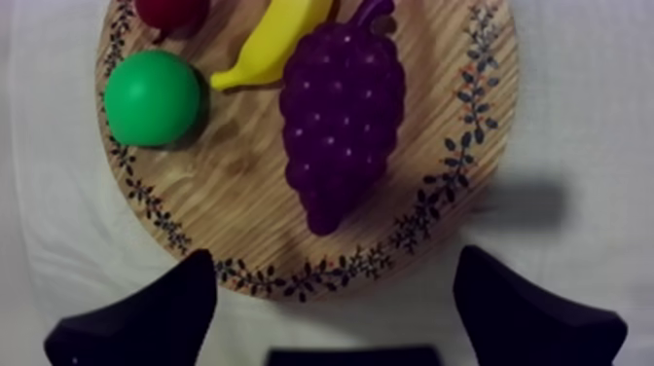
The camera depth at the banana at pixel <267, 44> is 210 millimeters.
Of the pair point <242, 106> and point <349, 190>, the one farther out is point <242, 106>.
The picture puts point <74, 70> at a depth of 307 millimeters.
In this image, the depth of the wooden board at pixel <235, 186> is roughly 269 millimeters.
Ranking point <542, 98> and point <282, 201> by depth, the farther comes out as point <282, 201>.
